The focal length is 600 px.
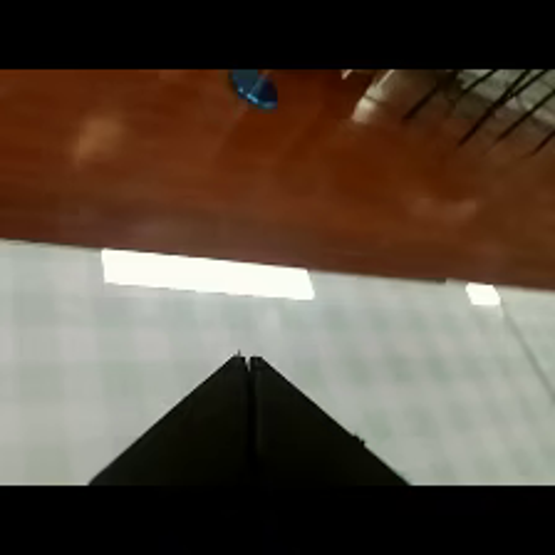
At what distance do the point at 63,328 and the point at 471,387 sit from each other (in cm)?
55.8

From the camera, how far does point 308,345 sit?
2.330 feet

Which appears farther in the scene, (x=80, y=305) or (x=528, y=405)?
(x=528, y=405)

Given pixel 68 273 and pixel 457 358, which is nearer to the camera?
pixel 68 273

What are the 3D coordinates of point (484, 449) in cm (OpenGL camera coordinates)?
(29.0, -20.9, -76.5)

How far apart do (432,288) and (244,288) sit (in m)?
0.351

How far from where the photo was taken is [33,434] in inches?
19.55

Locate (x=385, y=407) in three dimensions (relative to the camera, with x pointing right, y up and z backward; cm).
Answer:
(15.3, -14.6, -72.0)

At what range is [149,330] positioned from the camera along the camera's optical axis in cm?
60.7

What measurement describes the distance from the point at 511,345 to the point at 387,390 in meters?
0.311

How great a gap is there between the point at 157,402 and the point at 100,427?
0.061 metres

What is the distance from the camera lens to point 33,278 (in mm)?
568

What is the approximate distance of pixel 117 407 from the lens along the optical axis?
0.546 metres

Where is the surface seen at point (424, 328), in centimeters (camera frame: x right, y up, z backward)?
(23.6, -5.9, -84.7)

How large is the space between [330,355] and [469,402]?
0.227 metres

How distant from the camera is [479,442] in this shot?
768 mm

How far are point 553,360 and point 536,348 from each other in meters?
0.037

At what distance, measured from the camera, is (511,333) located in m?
0.958

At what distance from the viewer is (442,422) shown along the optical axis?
0.756m

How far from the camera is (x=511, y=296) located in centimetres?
102.4
